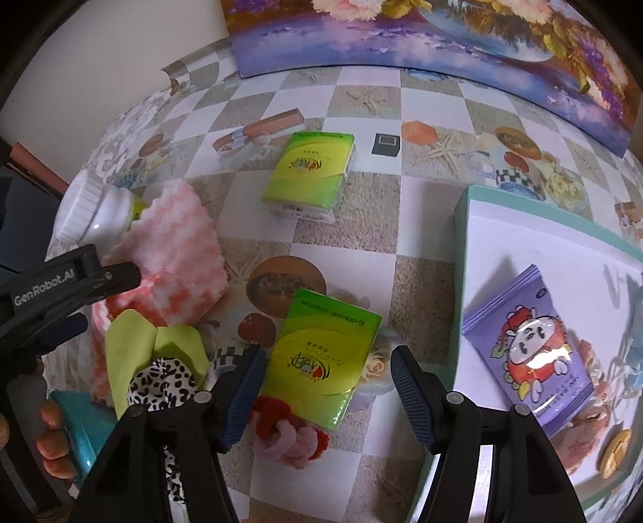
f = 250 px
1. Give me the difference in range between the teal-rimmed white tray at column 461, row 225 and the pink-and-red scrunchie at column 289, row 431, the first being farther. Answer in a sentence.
Depth difference is 24 mm.
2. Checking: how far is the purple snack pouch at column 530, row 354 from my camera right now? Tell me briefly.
Depth: 96 mm.
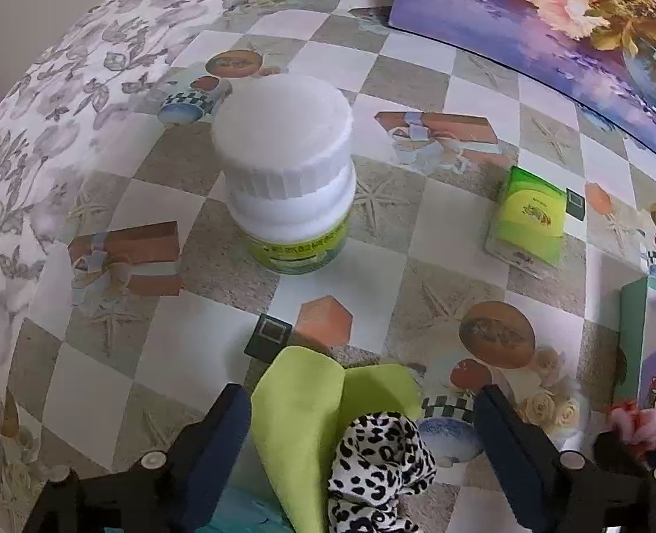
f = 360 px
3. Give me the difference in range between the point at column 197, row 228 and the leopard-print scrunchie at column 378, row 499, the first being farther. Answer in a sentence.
Depth difference is 97 mm.
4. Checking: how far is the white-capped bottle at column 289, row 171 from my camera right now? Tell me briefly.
Depth: 112 mm.
